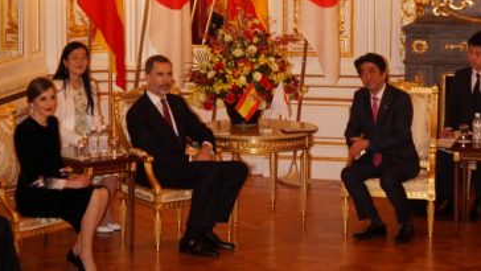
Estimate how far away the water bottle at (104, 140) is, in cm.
732.8
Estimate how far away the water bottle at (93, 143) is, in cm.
729.3
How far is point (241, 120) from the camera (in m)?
8.242
